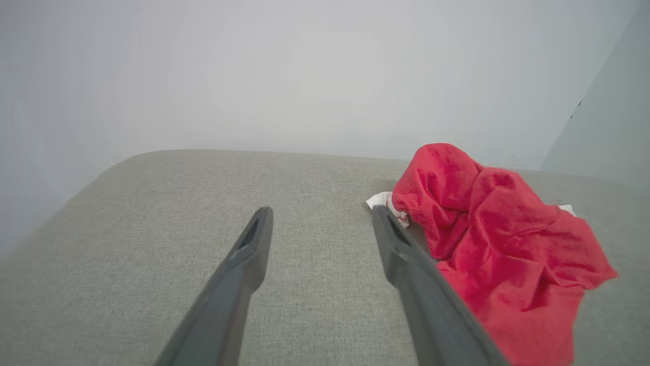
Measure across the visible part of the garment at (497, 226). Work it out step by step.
Real span ≈ 19.5 cm
Edge pixels: (433, 144), (572, 323)
Span in pixels = √((572 - 433)² + (323 - 144)²) = 227 px
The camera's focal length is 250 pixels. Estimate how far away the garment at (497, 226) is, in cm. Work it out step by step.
Distance = focal length · real span / span in pixels = 250 · 19.5 / 227 = 21.5 cm
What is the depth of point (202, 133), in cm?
54.7
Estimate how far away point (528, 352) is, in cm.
15.9
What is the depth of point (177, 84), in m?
0.48
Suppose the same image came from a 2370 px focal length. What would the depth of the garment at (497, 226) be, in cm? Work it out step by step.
Distance = focal length · real span / span in pixels = 2370 · 19.5 / 227 = 203.6 cm
